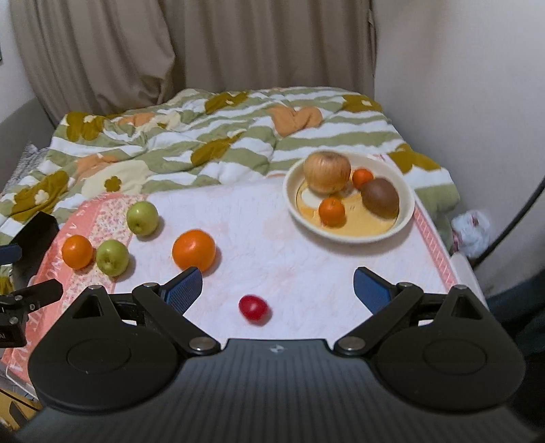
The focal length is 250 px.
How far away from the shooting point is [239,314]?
0.280 meters

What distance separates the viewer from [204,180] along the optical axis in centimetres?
69.0

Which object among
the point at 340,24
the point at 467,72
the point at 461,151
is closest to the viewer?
the point at 467,72

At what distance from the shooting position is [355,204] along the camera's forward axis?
383mm

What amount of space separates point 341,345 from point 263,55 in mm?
1513

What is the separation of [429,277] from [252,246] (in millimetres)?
246

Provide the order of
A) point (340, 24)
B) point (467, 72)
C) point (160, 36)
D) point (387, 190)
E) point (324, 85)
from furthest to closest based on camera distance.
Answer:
1. point (324, 85)
2. point (340, 24)
3. point (160, 36)
4. point (467, 72)
5. point (387, 190)

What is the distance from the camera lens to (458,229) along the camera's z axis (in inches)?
26.02

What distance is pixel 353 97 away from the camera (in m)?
1.112

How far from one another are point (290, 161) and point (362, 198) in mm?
472

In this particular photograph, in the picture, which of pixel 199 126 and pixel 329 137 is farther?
pixel 199 126

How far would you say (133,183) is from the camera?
78.0 cm

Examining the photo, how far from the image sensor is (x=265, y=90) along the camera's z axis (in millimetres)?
1263

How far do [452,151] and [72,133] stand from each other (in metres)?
1.651

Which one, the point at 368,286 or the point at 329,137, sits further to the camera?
the point at 329,137

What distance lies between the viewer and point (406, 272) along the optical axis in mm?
296

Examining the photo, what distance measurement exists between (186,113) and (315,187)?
0.952 meters

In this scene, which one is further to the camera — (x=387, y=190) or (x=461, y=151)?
(x=461, y=151)

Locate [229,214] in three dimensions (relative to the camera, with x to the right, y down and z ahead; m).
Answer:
(-0.072, 0.007, 0.396)

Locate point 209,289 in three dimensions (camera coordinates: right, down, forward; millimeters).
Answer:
(-84, 101, 305)

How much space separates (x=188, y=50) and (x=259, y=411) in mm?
1529

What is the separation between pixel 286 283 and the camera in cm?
30.5

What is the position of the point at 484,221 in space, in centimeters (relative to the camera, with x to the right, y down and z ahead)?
(67.5, 3.7, 61.3)
